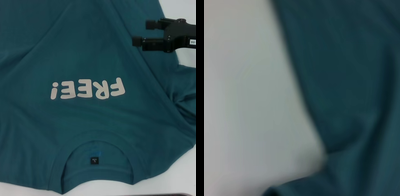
**Question:** Depth reading at the spot at <313, 174>? (Unit: cm) No need to be exact.
**Answer:** 28

**Question:** the depth at the shirt seen at <371, 108>? (Unit: cm) No need to be exact.
**Answer:** 37

**Question:** What's the straight distance from the spot at <313, 174> over to the shirt seen at <371, 108>? (Unit: cm) No need to be exact.
**Answer:** 14

**Question:** Let me check the distance from the spot at <299, 92> to the spot at <305, 16>. (Unit: cm) No need to be exact.
**Answer:** 14

